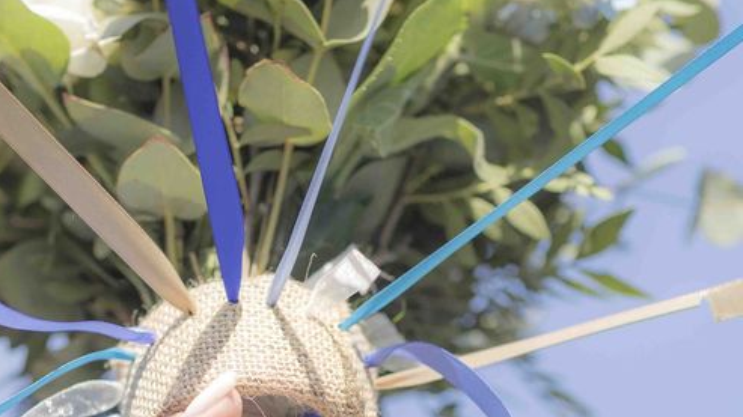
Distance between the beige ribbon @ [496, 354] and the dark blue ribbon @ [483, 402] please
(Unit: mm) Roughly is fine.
51 mm

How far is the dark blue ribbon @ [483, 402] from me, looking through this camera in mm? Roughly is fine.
548 mm

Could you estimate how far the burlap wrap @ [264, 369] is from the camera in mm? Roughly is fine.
550 mm

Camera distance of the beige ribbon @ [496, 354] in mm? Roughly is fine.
597 mm

